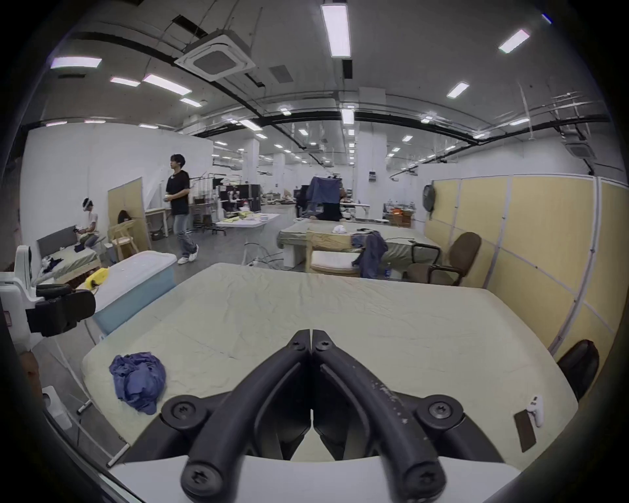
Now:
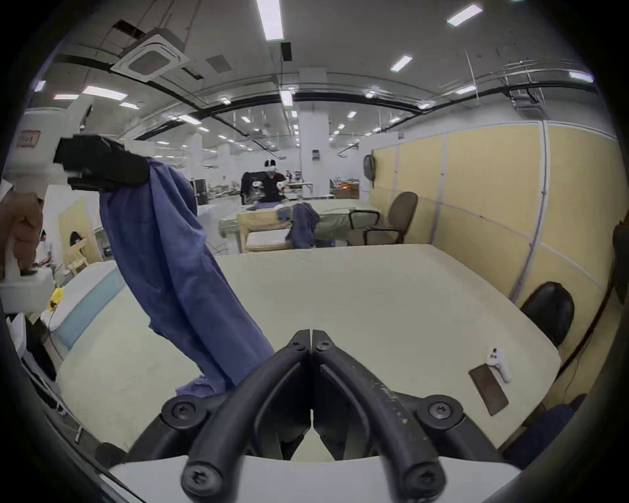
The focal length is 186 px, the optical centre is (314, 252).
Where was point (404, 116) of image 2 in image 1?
[460, 145]
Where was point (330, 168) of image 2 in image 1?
[384, 191]
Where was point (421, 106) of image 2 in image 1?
[476, 136]
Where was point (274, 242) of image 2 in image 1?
[340, 266]
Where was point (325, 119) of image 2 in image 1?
[383, 141]
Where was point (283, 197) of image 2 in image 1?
[341, 217]
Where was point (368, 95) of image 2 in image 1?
[424, 121]
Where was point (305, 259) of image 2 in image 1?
[377, 291]
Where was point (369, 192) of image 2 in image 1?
[425, 223]
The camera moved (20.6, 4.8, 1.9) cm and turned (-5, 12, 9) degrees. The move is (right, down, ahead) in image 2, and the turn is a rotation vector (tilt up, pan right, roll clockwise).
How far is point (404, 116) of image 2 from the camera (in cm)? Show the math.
Match in image 1: (460, 145)
Lens distortion: too large to triangulate
Estimated depth ≈ 580.5 cm
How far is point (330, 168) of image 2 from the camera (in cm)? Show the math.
Match in image 1: (384, 191)
Lens distortion: small
With the camera's turn undone = (384, 191) rotated by (5, -12, -9) degrees = (333, 169)
Shift in x = 333 - 330 = 3 px, too small to triangulate
Estimated depth ≈ 599.2 cm
